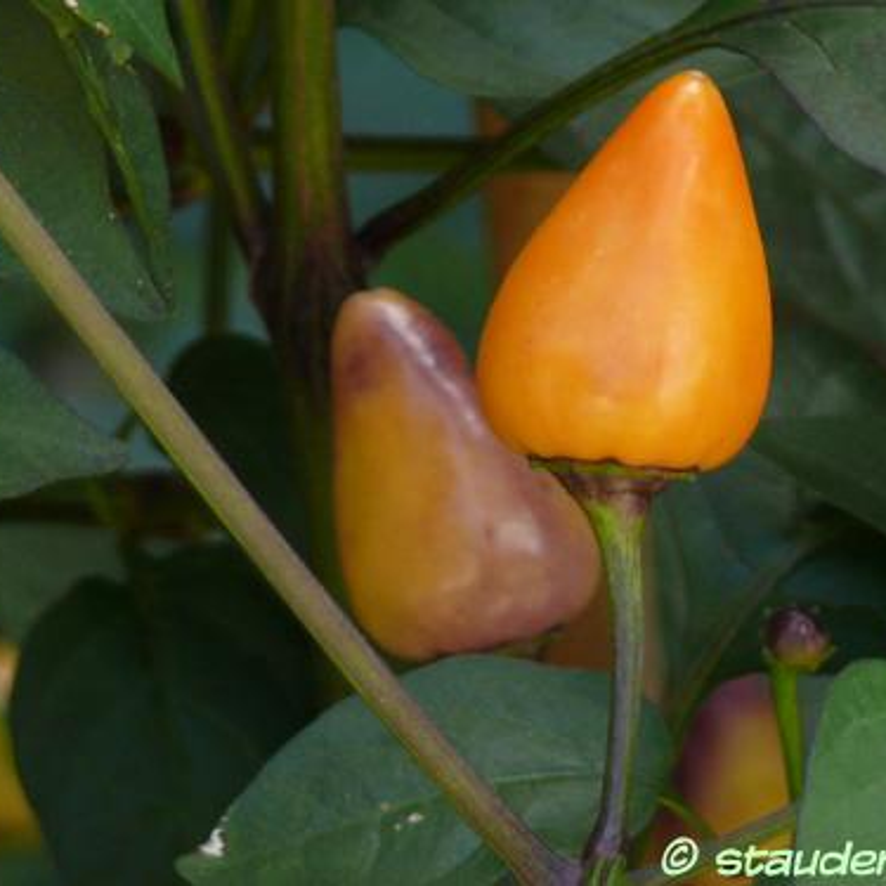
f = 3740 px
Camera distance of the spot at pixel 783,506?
30.5 centimeters
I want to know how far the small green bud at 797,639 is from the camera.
25.0 centimeters
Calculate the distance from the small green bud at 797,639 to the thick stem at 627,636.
1.9 centimeters
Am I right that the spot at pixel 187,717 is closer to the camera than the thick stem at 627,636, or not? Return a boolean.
false
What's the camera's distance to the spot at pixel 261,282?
27.8 centimeters
